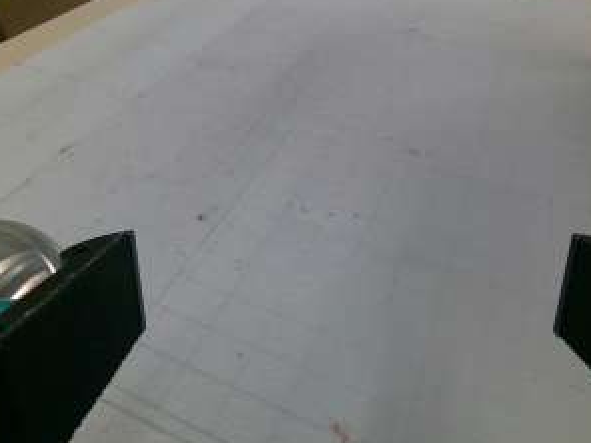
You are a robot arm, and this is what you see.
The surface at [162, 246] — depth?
Somewhere near 9.2 inches.
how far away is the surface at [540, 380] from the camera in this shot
The camera is 7.1 inches from the surface at [540, 380].
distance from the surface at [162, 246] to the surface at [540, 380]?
My estimate is 7.5 inches.
